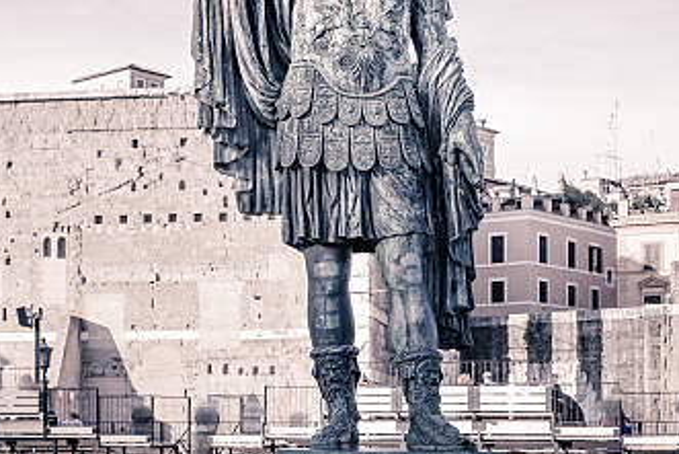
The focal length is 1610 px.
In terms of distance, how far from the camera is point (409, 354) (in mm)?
5584

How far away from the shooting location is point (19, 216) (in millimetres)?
46557

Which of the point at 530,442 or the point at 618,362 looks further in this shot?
the point at 618,362

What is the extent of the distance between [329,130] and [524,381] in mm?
40720

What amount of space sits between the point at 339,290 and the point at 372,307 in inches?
1366

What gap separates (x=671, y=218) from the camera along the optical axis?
192 feet

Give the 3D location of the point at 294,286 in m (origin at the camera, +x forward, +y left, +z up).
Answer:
(45.35, 1.27, -1.67)

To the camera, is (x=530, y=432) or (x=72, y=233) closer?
(x=530, y=432)

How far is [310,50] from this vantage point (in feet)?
18.5

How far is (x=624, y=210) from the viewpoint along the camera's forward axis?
61647 millimetres

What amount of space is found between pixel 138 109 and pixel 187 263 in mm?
4723

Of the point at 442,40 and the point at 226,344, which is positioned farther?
the point at 226,344

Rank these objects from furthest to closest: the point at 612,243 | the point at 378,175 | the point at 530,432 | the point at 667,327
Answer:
the point at 612,243 → the point at 667,327 → the point at 530,432 → the point at 378,175

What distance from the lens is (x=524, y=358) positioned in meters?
46.5

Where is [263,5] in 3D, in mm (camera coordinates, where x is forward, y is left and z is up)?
(5793, 273, 799)

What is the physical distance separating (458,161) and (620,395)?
122 feet

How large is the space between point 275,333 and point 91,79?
18604 millimetres

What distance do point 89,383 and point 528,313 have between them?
1429 cm

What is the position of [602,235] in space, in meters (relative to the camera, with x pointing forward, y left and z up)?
(59.38, -9.50, -0.28)

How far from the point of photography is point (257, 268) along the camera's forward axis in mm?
45326

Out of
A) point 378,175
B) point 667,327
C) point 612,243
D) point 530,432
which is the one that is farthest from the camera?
point 612,243

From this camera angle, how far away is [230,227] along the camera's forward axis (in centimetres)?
4544

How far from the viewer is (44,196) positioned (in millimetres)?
46608
